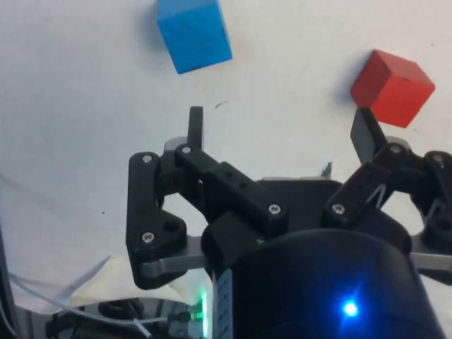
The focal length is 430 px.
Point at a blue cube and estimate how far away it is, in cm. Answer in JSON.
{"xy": [192, 26], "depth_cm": 33.8}
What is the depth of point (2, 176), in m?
0.495
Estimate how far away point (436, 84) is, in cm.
45.3
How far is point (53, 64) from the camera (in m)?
0.408
